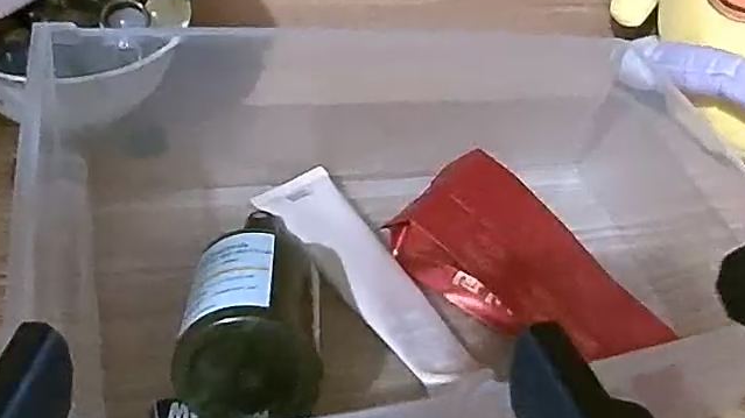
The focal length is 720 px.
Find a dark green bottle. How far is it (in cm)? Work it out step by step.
Position in the image: (247, 316)
Endpoints: (182, 316), (321, 356)
Apparent size = sqrt((321 - 182)**2 + (356 - 316)**2) = 145 px
Actual size ~ 3.9 cm
Distance = focal length * actual size / apparent size = 720 * 3.9 / 145 = 19.4 cm
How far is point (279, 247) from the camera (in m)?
0.219
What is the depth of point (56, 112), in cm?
24.9
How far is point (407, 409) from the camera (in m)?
0.146
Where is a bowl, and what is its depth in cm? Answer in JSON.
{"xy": [72, 71], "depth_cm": 25.3}
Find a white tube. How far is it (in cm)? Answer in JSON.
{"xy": [364, 257], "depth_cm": 26.2}
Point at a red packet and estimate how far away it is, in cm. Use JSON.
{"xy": [515, 257], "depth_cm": 26.1}
